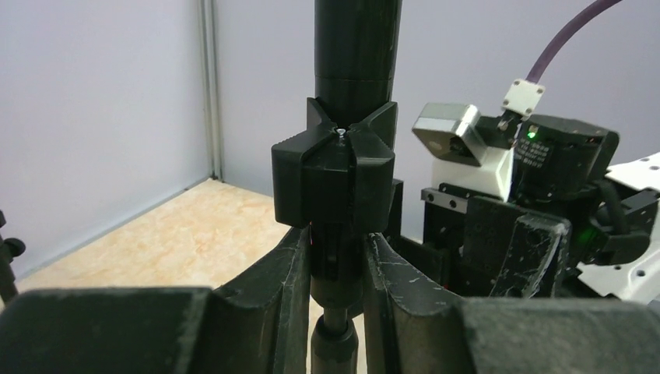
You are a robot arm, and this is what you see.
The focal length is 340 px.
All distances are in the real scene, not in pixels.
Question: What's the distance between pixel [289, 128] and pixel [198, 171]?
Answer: 28 cm

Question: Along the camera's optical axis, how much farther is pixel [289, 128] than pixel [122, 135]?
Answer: 15 cm

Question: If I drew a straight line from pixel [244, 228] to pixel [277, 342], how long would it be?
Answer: 65 cm

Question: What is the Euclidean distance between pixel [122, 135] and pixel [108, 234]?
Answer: 19 cm

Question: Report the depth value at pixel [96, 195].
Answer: 63 cm

